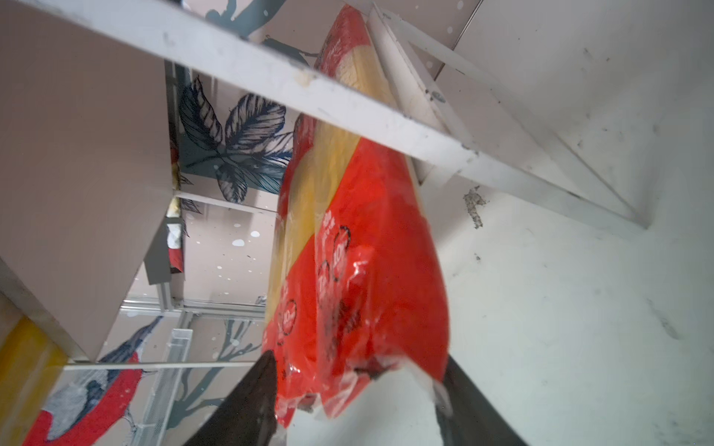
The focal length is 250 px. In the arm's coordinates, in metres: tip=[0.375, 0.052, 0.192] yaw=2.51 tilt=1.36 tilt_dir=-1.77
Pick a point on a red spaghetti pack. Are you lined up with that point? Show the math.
Red spaghetti pack: pixel (388, 282)
Going straight down, the gripper lands at: (603, 379)
Gap right in the picture ≈ 0.038 m (as if seen from straight overhead; perspective puts the point's pixel left of the landing spot)
Gap up in the picture ≈ 0.014 m
Picture right, in the arm's axes = (cos(yaw), sin(yaw)) = (cos(2.51), sin(2.51)) = (-0.807, 0.590)
Picture up, in the arm's axes = (-sin(yaw), cos(yaw)) = (-0.590, -0.807)
Move = gap right * picture right + gap up * picture up = 0.038 * (-0.807, 0.590) + 0.014 * (-0.590, -0.807) = (-0.039, 0.011) m
Target = tip + move = (0.375, 0.052) + (-0.039, 0.011) = (0.336, 0.063) m
Distance to move = sqrt((-0.039)^2 + 0.011^2) = 0.041 m
Lined up (within 0.02 m)? 0.041 >= 0.02, so no
